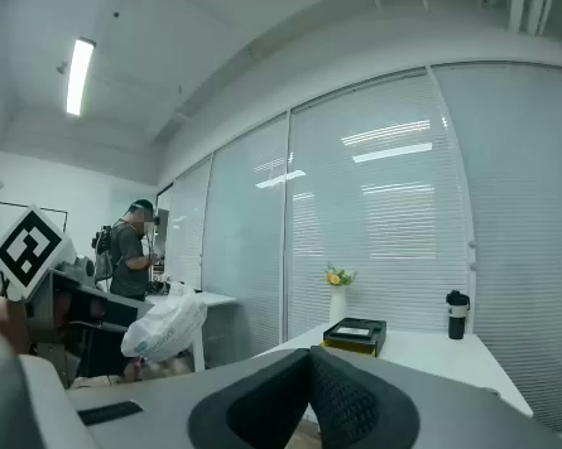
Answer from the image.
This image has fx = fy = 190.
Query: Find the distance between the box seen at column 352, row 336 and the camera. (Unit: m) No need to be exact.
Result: 0.56 m
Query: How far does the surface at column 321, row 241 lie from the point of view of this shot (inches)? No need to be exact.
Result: 44 in
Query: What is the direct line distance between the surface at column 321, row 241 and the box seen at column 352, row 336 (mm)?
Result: 628 mm
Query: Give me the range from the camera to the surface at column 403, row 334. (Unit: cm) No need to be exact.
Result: 65 cm
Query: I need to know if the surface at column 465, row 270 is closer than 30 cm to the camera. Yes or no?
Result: no
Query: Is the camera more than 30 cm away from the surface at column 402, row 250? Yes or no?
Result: yes
